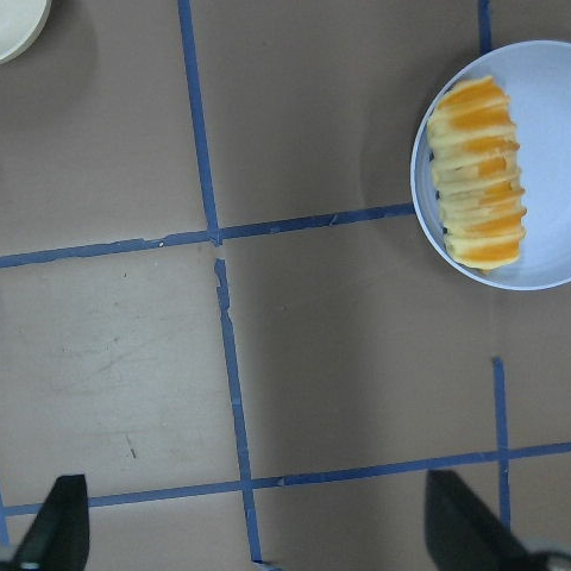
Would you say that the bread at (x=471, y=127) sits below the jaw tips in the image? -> No.
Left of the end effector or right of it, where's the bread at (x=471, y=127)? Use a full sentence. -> The side of the gripper that the bread at (x=471, y=127) is on is the right.
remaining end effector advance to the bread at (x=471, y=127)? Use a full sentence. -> Only counting the approach direction, the bread at (x=471, y=127) is forward of the fingertip plane by 27.9 centimetres.
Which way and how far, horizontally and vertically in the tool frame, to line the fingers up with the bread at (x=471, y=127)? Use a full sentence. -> The alignment correction needed for the bread at (x=471, y=127) in the end effector's frame is 18.5 centimetres right and 14.9 centimetres up.
